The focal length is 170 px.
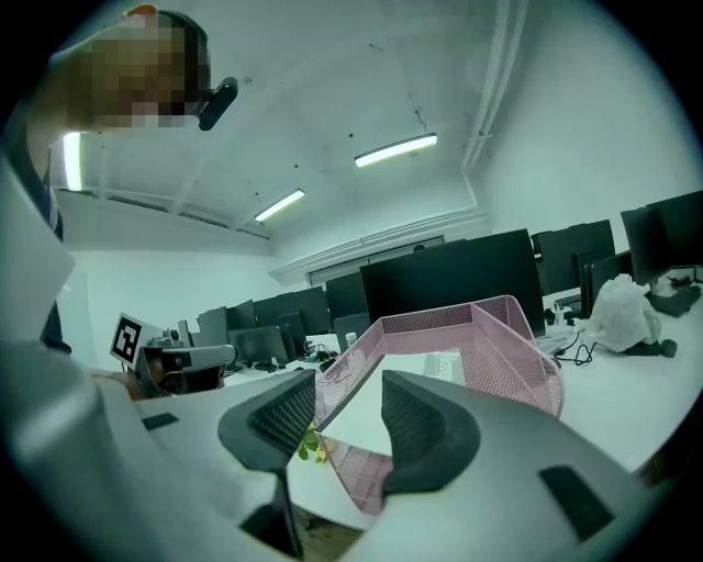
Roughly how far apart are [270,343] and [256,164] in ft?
9.14

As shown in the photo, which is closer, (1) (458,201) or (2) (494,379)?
(2) (494,379)

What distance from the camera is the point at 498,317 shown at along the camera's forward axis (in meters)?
0.31

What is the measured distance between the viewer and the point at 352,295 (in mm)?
1042

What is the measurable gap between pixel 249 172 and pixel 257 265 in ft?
7.44

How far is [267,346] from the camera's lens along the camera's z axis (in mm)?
960

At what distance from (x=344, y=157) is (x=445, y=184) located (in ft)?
6.72

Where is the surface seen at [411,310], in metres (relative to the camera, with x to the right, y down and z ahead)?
(0.172, 0.072, 0.458)

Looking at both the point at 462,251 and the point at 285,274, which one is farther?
the point at 285,274

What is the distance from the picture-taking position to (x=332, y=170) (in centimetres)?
271.0

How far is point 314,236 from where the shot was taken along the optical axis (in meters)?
3.90

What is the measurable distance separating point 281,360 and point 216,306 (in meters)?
2.88

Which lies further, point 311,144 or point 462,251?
point 311,144

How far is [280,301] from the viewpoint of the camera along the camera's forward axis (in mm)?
1128

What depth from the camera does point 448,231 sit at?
3.00 metres

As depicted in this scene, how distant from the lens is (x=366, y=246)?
3445 mm

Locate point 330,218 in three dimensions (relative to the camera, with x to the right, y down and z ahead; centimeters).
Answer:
(-50.0, -154.5, 369.5)

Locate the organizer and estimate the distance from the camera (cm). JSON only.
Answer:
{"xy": [439, 322], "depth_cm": 35.3}

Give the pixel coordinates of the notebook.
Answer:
(423, 371)
